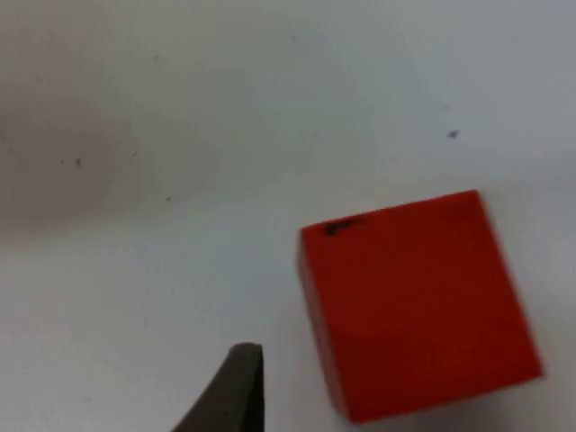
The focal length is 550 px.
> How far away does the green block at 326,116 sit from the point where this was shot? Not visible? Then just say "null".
null
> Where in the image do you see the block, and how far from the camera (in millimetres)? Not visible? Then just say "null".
419,301, 131 mm
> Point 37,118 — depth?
192 mm
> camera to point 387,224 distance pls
136 mm
